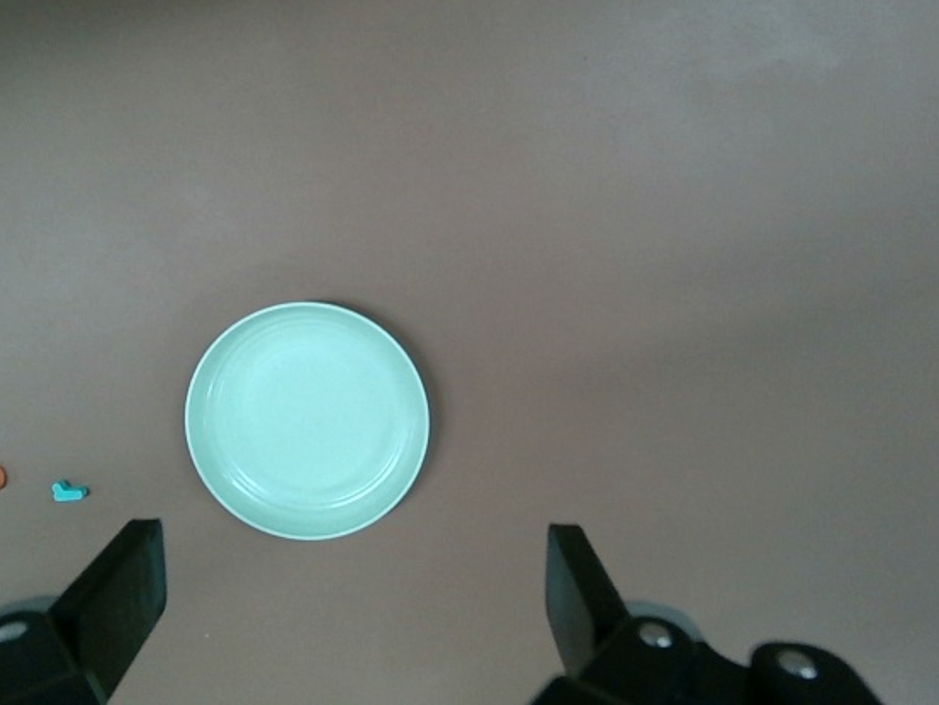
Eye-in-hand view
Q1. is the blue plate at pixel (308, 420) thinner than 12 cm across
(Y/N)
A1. N

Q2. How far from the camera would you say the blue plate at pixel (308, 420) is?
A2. 55.4 cm

